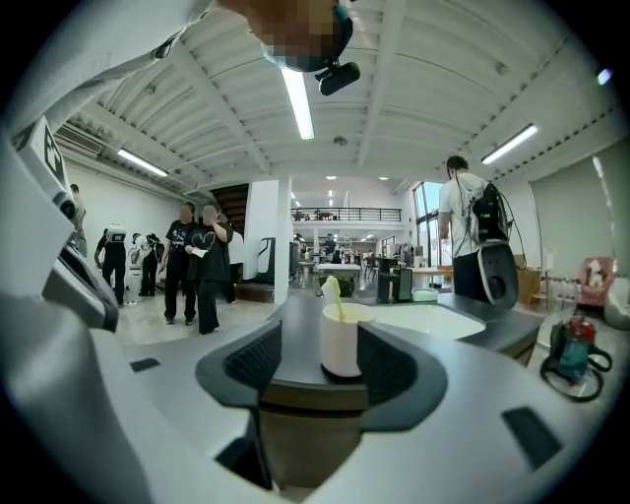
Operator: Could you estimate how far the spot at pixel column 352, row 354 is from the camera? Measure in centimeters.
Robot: approximately 18.8 cm
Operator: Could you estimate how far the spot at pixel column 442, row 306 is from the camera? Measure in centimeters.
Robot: approximately 42.6 cm
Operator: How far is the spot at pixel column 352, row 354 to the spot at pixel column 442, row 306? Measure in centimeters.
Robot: approximately 47.1 cm
